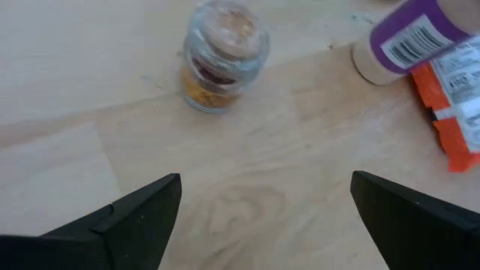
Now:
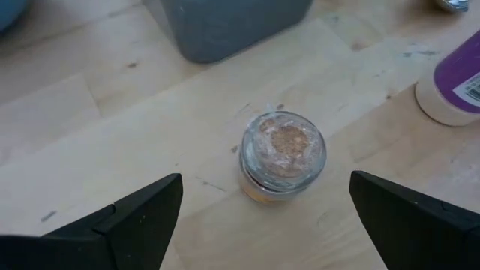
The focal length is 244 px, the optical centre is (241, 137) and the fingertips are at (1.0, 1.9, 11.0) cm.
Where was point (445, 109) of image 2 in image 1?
[373, 66]
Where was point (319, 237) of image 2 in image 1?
[249, 148]
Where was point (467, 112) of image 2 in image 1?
[388, 70]
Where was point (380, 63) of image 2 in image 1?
[331, 17]
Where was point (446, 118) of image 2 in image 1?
[372, 75]
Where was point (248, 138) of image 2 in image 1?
[198, 16]
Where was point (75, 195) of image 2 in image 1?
out of view
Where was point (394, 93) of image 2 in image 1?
[336, 45]
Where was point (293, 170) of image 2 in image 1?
[238, 50]
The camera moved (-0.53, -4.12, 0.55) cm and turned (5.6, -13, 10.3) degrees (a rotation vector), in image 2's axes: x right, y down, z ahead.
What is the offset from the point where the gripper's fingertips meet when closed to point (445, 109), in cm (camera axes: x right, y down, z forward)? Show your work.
Same point in image 1: (373, 66)
Lens distortion: small
Corrected for the turn = (373, 66) rotated by (-5.6, 13, -10.3) degrees = (434, 52)
Disparity in y = 52 - 109 = -57 px
Pixels from centre = 52 - 137 = -85 px
Depth = (focal length × move down - pixels from centre × move ahead) / disparity = (244 × (-4.12) - (-85) × 0.55) / (-57) = (-1005.28 - (-46.75)) / (-57) = -958.53 / (-57) = 16.8 cm
Right of the camera ≈ 14.2 cm
Down from the camera ≈ -1.9 cm
Offset = (right, down, depth) - fingertips = (14.2, -1.9, 16.8) - (1.0, 1.9, 11.0) = (13.2, -3.8, 5.8) cm
Between the fingers? no
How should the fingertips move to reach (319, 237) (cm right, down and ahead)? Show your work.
Same point in image 1: (249, 148)
Lens distortion: small
Corrected for the turn = (249, 148) rotated by (-5.6, 13, -10.3) degrees = (310, 166)
Disparity in y = 166 - 237 = -71 px
Pixels from centre = 166 - 137 = 29 px
Depth = (focal length × move down - pixels from centre × move ahead) / disparity = (244 × (-4.12) - 29 × 0.55) / (-71) = (-1005.28 - 15.95) / (-71) = -1021.23 / (-71) = 14.4 cm
Right of the camera = (x - centre x) × depth / focal length = (319 - 241) × 14.4 / 244 = 4.6 cm
Down from the camera = (y - centre y) × depth / focal length = (237 - 137) × 14.4 / 244 = 5.9 cm
Offset = (right, down, depth) - fingertips = (4.6, 5.9, 14.4) - (1.0, 1.9, 11.0) = (3.6, 4.0, 3.4) cm
Between the fingers? no
